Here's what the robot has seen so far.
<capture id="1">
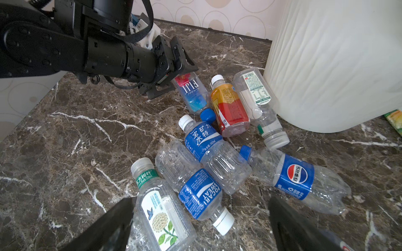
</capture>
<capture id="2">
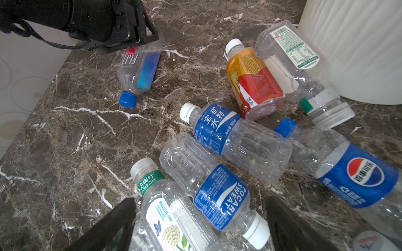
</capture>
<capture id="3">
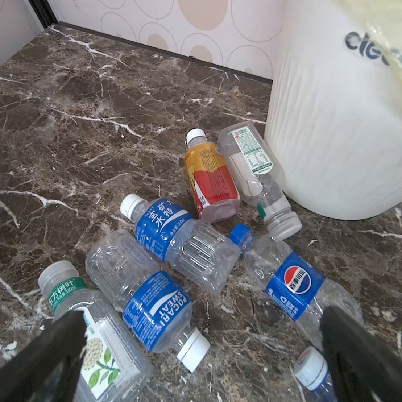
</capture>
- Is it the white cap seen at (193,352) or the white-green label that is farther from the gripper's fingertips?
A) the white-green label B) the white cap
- A
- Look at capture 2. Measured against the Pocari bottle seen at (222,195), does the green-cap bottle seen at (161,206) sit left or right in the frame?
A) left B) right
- A
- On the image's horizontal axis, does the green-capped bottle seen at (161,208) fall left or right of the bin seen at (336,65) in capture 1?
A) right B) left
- B
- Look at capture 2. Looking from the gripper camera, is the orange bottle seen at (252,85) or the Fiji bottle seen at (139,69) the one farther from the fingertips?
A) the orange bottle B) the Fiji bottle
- B
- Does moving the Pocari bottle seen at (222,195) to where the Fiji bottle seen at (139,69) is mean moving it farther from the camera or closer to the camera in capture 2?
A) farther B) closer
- A
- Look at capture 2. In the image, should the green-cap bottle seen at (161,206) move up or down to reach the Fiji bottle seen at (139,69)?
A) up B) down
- A
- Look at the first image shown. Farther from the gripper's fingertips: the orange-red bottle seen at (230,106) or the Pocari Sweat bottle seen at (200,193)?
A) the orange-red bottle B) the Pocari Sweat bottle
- A
